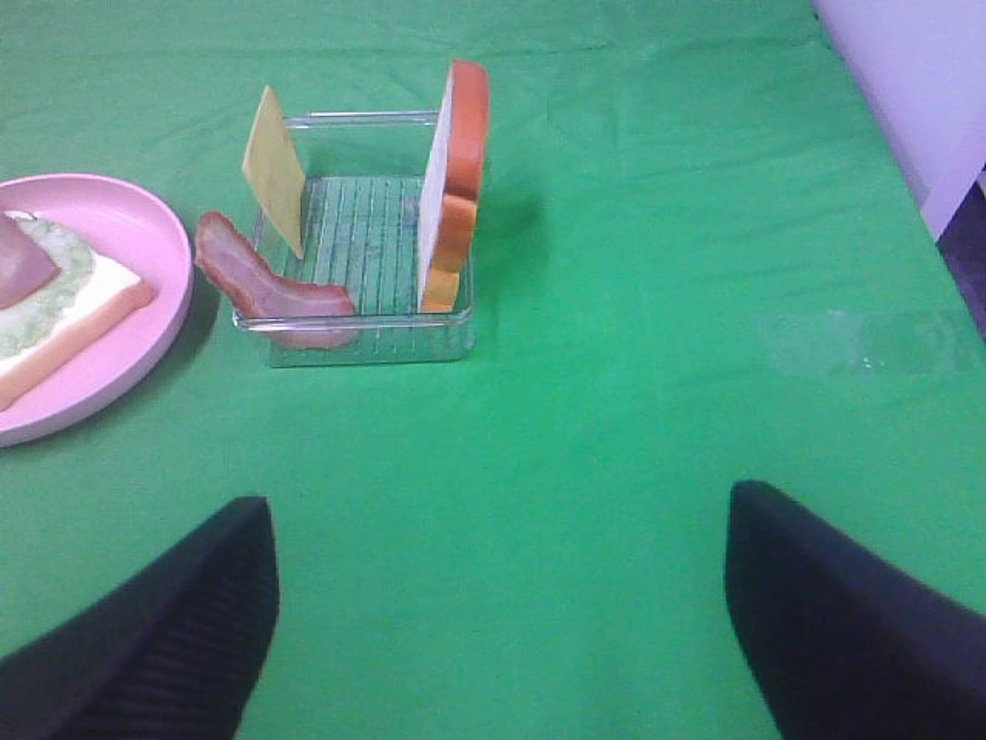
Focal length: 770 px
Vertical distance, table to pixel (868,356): 0 mm
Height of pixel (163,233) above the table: 18 mm
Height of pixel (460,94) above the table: 131 mm
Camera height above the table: 375 mm
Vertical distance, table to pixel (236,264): 62 mm
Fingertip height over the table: 261 mm
